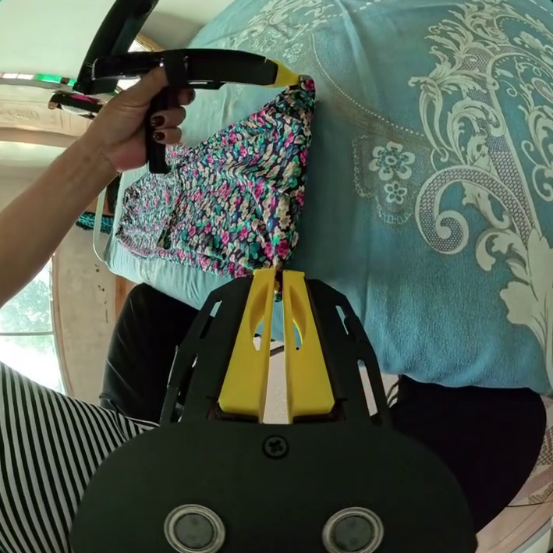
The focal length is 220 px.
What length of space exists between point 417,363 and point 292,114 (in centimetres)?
25.4

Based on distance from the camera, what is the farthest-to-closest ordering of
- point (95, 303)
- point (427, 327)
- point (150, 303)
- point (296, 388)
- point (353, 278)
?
point (95, 303) > point (150, 303) > point (353, 278) > point (427, 327) > point (296, 388)

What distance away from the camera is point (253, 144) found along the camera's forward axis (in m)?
0.25

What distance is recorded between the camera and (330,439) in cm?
4.5

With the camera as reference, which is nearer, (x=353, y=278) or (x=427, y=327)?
(x=427, y=327)

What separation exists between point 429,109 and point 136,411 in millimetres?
609

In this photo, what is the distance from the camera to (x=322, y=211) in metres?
0.20

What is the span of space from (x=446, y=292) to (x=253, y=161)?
24.0 cm

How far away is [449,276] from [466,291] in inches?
0.66

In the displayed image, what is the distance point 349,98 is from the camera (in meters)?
0.18

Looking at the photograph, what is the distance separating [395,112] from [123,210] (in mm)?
830

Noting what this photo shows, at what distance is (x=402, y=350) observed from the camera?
0.491 ft

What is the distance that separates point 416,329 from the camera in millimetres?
143

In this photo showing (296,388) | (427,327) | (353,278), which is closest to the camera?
(296,388)

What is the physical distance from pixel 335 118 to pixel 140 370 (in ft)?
1.74

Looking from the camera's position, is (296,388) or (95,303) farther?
(95,303)

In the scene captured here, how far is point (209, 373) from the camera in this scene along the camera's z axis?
0.07 meters

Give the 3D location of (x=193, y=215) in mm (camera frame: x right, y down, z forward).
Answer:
(-135, -99, 333)

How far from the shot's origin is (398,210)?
0.16m

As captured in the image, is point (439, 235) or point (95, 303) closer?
point (439, 235)

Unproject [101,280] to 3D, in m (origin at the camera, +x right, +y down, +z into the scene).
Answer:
(-2.487, 0.049, 2.520)

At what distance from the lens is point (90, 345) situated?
241.3 cm

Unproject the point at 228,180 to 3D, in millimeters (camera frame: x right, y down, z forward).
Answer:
(-64, -130, 277)
